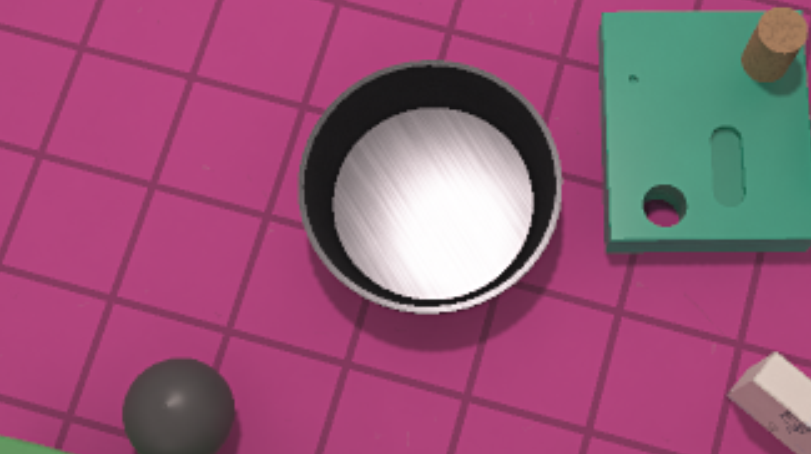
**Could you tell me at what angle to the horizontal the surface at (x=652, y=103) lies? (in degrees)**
0 degrees

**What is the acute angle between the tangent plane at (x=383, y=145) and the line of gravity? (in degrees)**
90 degrees

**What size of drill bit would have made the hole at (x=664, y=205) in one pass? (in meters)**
0.018 m

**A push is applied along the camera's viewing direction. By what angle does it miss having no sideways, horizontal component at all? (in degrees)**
16 degrees

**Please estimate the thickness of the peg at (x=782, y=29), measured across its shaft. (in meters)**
0.020 m

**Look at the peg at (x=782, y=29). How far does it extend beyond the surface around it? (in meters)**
0.030 m

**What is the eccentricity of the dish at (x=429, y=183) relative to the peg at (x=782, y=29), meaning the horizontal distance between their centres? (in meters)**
0.151 m

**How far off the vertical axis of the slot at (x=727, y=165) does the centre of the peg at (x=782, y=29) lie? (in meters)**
0.050 m

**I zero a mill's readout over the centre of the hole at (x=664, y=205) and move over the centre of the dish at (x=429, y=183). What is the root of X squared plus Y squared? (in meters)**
0.095 m

